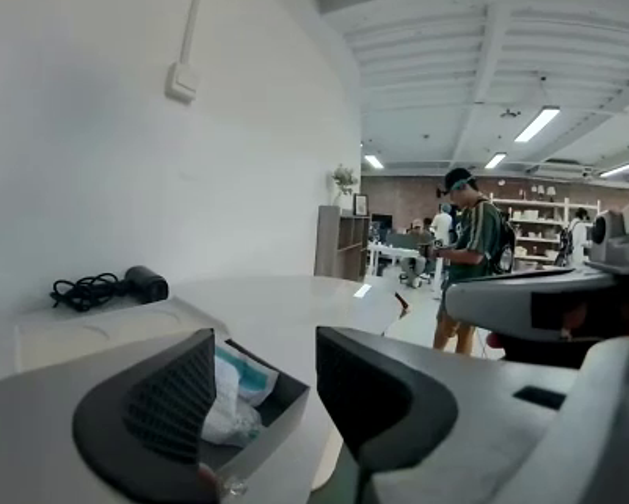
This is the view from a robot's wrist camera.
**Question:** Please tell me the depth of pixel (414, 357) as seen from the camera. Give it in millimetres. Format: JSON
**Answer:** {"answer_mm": 82}

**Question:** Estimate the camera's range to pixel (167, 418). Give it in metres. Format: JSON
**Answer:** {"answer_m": 0.072}

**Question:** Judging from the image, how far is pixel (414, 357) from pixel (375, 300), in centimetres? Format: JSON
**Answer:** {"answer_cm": 66.5}

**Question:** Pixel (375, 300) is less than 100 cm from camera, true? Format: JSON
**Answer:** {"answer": true}

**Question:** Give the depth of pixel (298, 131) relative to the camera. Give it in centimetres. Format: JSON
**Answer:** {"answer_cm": 111.3}

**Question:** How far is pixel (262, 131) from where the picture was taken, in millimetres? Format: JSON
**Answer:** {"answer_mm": 858}

